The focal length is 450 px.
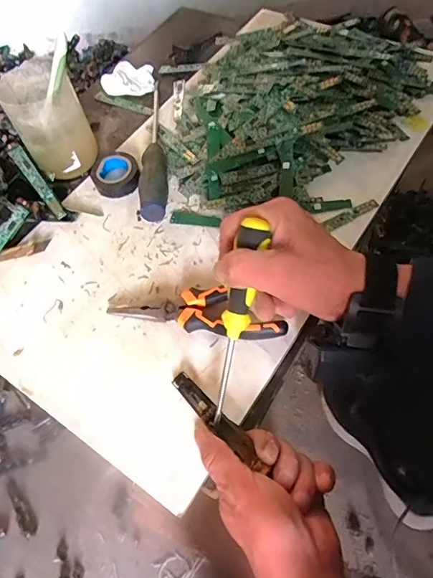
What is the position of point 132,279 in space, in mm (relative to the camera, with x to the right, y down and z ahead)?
(-81, -9, 427)

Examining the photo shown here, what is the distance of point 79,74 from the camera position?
1.17 meters

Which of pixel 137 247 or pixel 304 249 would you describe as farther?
pixel 137 247

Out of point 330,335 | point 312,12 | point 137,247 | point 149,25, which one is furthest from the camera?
point 149,25

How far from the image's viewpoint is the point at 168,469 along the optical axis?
334 mm

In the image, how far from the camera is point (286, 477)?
30.6cm

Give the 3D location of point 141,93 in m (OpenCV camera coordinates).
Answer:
(-0.095, -0.248, 0.567)

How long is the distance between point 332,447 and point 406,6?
94.4 cm

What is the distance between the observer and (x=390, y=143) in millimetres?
476

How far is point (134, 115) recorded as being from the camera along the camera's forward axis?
0.56m

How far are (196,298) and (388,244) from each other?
0.58 meters

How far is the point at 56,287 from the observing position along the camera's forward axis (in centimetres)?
42.8

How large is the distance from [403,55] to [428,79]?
0.04 m

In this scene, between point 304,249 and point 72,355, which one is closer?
point 304,249

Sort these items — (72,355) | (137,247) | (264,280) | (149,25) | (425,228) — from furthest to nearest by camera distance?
(149,25), (425,228), (137,247), (72,355), (264,280)

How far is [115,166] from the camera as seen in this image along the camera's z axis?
0.49m

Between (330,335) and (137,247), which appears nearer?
(330,335)

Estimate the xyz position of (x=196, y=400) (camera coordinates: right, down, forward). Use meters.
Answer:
(-0.016, 0.089, 0.357)

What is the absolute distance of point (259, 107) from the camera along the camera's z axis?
47.6 cm

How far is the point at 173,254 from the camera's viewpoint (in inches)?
17.23

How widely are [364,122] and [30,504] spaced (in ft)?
2.50

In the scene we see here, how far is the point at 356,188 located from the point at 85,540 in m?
0.67

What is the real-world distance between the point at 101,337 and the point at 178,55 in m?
0.41
